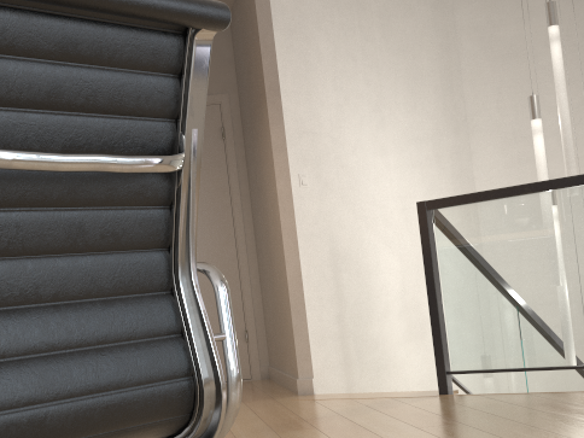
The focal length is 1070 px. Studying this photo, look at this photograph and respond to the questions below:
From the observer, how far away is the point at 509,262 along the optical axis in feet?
17.7

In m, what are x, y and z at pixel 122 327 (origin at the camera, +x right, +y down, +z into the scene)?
(-0.22, 0.14, 1.35)

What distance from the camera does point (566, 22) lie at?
8387 mm

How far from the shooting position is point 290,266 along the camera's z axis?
252 inches

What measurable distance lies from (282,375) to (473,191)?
7.16 ft

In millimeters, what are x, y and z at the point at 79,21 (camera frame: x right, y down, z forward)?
(-250, -233, 1252)

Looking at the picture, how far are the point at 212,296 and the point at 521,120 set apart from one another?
265 cm

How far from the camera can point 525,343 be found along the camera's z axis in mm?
5333

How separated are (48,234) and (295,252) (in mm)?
5118

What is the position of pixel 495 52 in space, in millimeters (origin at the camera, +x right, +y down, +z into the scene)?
(1495, -1231, 8293)

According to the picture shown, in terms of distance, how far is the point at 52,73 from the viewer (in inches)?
48.5

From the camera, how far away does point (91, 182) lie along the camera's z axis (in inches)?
51.5

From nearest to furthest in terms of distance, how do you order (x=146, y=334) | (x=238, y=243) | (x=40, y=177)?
(x=40, y=177)
(x=146, y=334)
(x=238, y=243)

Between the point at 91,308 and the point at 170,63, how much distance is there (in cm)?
33

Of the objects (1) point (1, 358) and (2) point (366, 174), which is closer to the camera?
(1) point (1, 358)

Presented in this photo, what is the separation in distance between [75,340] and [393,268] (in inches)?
234

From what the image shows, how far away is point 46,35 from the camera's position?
3.99 feet

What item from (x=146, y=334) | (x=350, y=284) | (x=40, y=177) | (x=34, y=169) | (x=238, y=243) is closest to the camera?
(x=34, y=169)

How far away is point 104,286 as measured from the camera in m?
1.34

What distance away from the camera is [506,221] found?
5389 millimetres

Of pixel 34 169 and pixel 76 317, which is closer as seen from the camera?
pixel 34 169

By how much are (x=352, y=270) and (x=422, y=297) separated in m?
0.83

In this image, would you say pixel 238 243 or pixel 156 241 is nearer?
pixel 156 241
